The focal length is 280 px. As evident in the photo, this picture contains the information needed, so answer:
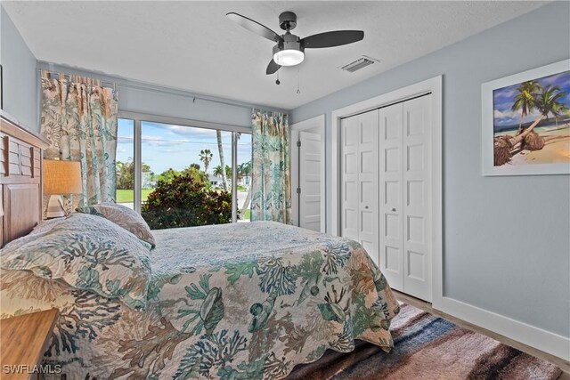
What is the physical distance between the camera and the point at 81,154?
10.3 feet

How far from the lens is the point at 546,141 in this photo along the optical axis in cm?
204

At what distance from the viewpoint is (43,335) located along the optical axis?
34.7 inches

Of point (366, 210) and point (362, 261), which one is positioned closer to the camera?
point (362, 261)

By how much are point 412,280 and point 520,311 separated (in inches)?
39.0

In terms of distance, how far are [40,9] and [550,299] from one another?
439 cm

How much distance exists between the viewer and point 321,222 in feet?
14.0

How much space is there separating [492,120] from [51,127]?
14.4 ft

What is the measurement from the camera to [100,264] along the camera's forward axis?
1147 mm

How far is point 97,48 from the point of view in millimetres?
2666

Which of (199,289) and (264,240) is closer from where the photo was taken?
(199,289)

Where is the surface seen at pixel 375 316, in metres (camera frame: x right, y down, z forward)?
(0.65, 0.92, 2.00)

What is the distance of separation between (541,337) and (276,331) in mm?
2027

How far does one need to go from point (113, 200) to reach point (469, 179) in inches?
153

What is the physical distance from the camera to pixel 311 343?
5.75 ft

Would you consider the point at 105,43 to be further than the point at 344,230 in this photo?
No

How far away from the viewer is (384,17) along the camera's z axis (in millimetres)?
2211

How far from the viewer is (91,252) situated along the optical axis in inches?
45.2

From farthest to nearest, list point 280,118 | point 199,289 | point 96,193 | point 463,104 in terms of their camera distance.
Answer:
point 280,118, point 96,193, point 463,104, point 199,289

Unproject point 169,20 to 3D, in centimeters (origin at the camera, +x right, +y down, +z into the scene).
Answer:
(-93, -137, 223)

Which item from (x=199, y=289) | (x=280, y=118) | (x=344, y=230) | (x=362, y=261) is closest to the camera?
(x=199, y=289)

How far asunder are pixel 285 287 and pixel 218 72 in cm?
264

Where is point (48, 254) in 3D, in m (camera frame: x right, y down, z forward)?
(-0.90, 0.25, 1.05)
